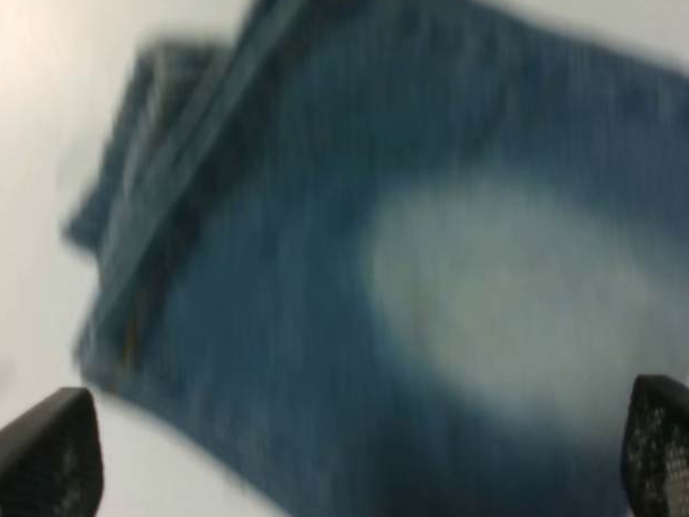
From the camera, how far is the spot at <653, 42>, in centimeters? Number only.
29.5
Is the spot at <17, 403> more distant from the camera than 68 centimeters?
No.
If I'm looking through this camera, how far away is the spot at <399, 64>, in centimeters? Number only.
28.5
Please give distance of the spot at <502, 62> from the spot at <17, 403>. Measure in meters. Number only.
0.248
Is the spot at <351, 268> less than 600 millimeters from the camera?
Yes.
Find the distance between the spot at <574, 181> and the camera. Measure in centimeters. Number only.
30.1
